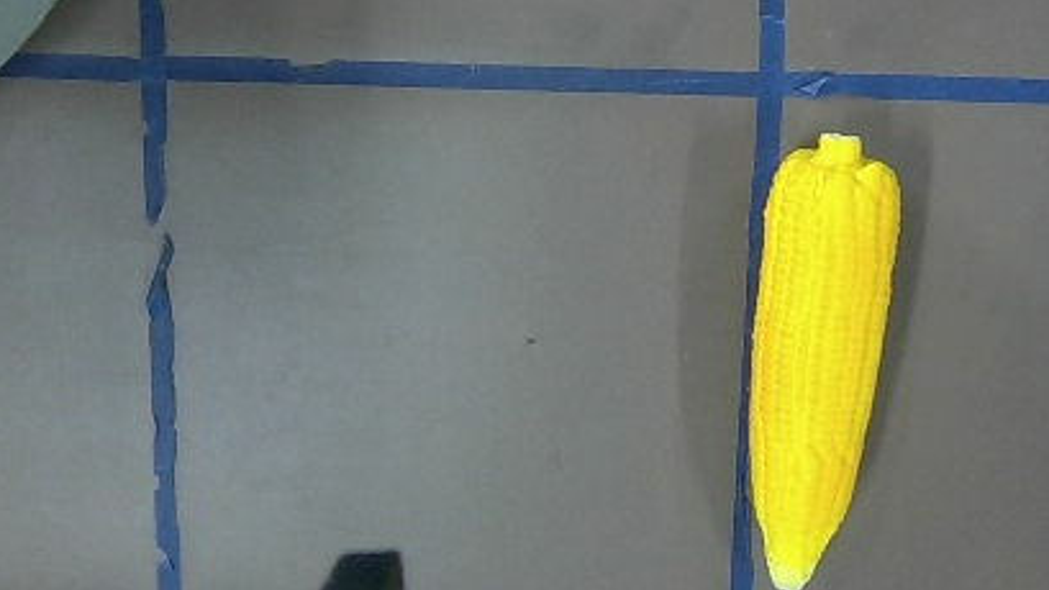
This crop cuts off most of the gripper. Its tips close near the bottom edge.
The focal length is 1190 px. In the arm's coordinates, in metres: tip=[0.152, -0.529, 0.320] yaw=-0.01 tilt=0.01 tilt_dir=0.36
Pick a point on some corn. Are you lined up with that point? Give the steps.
Corn: at (834, 203)
Going straight down, the gripper lands at: (700, 210)
Gap right in the picture ≈ 0.048 m
Gap up in the picture ≈ 0.008 m
Picture right, in the arm's axes = (cos(yaw), sin(yaw)) = (cos(-0.01), sin(-0.01)) = (1.000, -0.010)
Picture up, in the arm's axes = (-sin(yaw), cos(yaw)) = (0.010, 1.000)
Move = gap right × picture right + gap up × picture up = 0.048 × (1.000, -0.010) + 0.008 × (0.010, 1.000) = (0.048, 0.008) m
Target = tip + move = (0.152, -0.529) + (0.048, 0.008) = (0.200, -0.521) m
Distance to move = √(0.048² + 0.008²) = 0.049 m
Lined up (within 0.02 m)? 0.049 ≥ 0.02, so no
